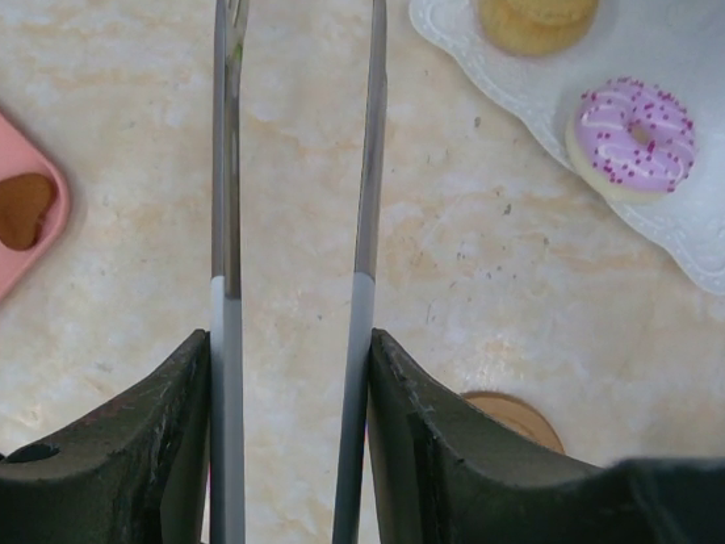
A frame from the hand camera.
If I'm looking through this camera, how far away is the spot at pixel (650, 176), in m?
It's roughly 0.307 m from the lens.

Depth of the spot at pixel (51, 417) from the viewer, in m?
Looks like 0.349 m.

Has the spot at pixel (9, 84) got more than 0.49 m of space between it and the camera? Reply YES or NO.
NO

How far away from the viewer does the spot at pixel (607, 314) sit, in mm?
Approximately 350 mm.

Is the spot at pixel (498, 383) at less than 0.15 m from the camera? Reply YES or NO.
NO

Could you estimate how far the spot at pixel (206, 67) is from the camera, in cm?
About 35.8 cm.

